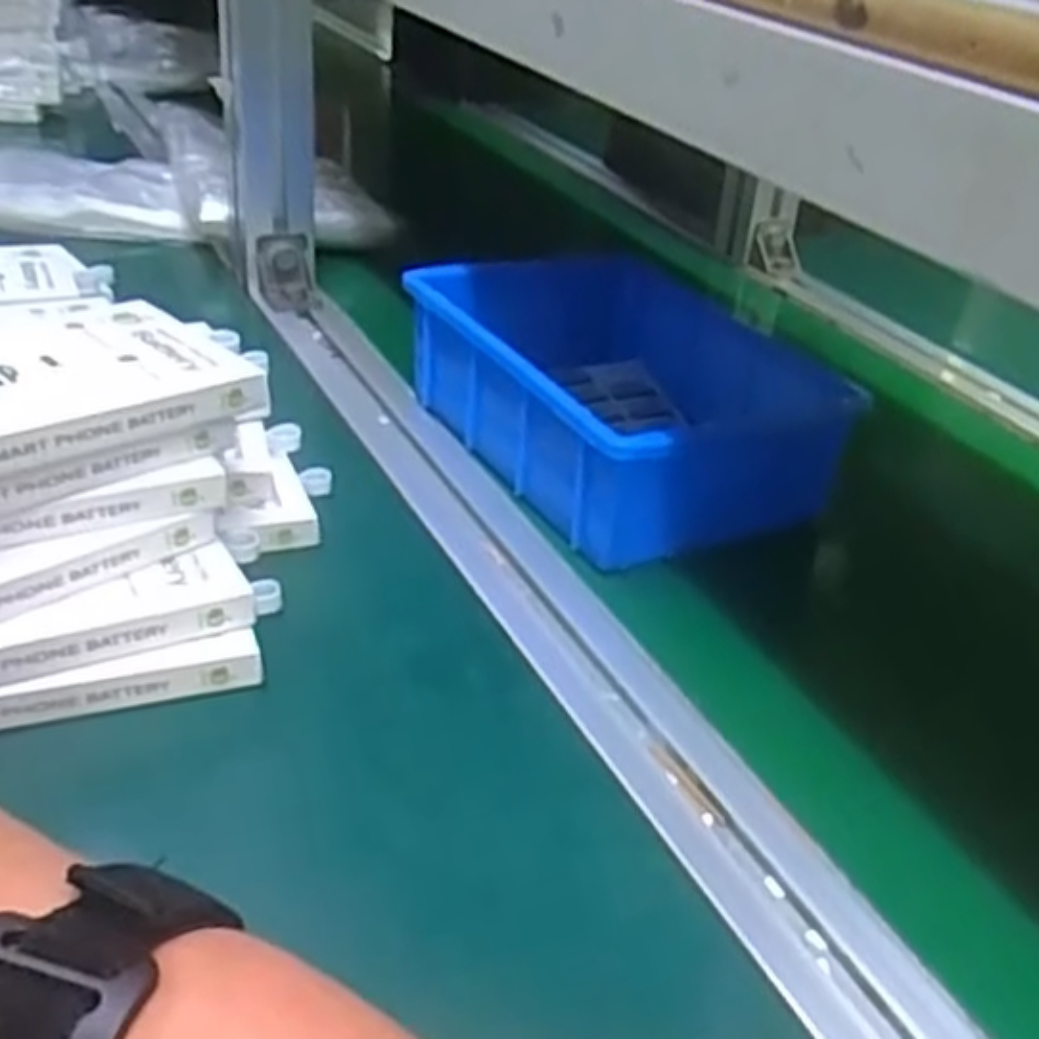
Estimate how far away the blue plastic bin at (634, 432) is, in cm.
54.4
